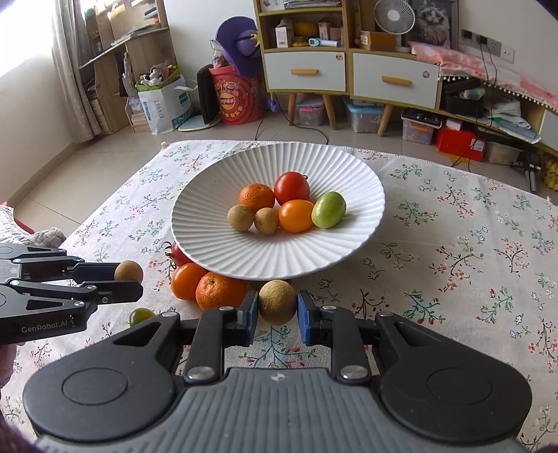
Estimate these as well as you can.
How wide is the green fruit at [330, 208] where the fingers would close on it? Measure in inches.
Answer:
roughly 1.4 in
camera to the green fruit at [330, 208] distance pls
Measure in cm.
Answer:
roughly 22.1 cm
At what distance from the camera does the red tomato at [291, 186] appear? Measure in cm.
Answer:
roughly 25.7 cm
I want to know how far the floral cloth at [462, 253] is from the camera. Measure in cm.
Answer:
roughly 21.8 cm
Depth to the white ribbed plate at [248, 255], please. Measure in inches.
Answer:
roughly 8.5 in
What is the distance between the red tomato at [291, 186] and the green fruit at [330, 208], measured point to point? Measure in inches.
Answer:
roughly 2.2 in
